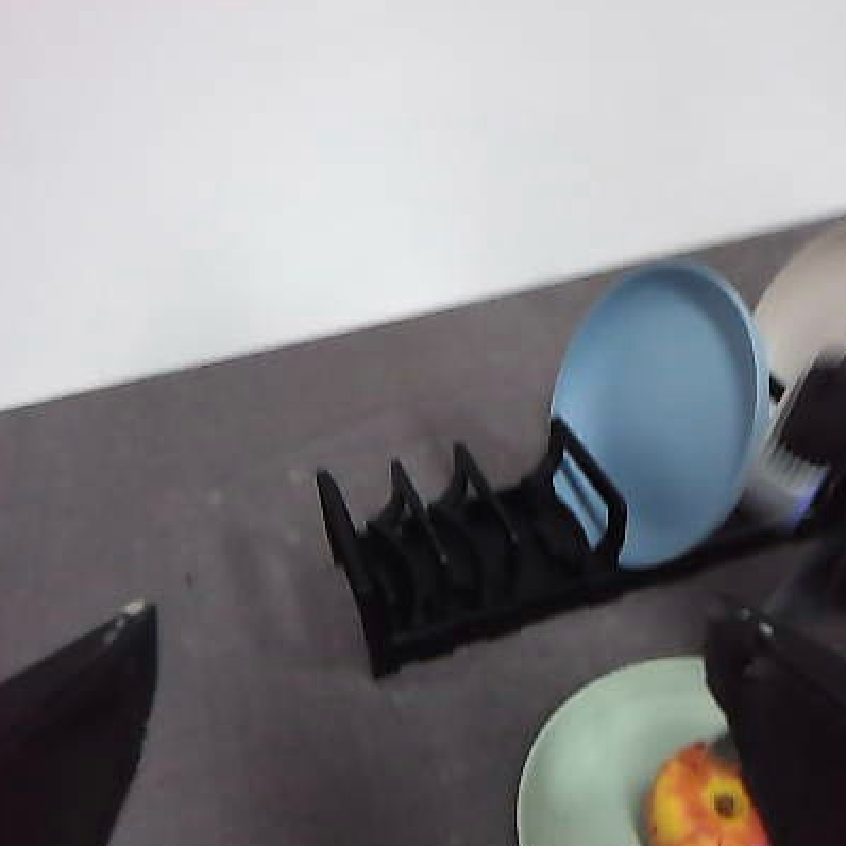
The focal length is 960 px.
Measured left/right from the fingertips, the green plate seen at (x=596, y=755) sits 90 mm to the right.
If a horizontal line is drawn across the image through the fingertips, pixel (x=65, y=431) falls above it.
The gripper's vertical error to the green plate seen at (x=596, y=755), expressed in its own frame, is 283 mm down.
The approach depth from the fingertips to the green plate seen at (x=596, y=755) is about 327 mm.
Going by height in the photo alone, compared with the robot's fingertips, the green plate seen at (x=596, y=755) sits lower.
